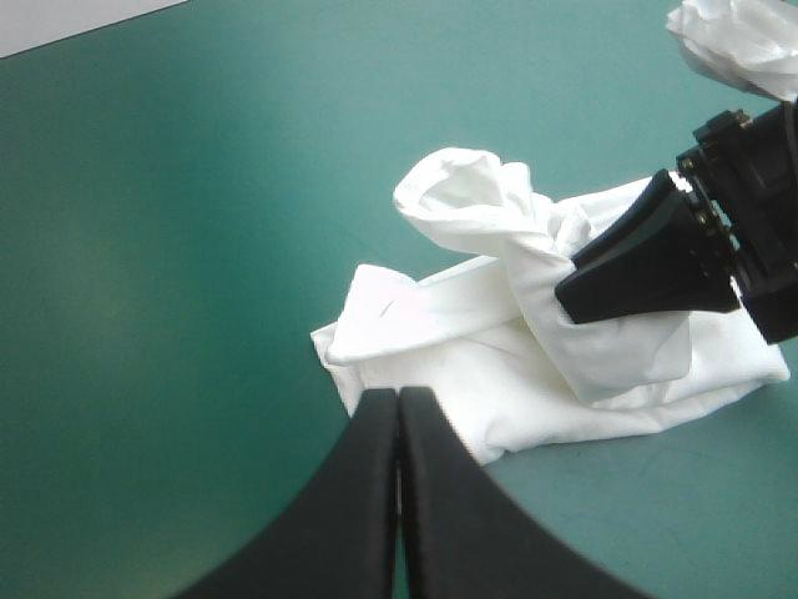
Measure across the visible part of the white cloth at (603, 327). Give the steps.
True span ≈ 27.5 cm
Endpoints: (351, 283), (782, 359)
Span in the image = √((782 − 351)² + (359 − 283)²) = 438 px
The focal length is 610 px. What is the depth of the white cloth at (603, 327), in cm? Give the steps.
Depth = focal length × true span / span in the image = 610 × 27.5 / 438 = 38.3 cm
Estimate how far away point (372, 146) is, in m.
0.468
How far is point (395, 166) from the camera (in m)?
0.461
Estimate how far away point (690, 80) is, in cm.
47.3
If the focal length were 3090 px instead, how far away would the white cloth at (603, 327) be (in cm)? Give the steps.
Depth = focal length × true span / span in the image = 3090 × 27.5 / 438 = 194.0 cm
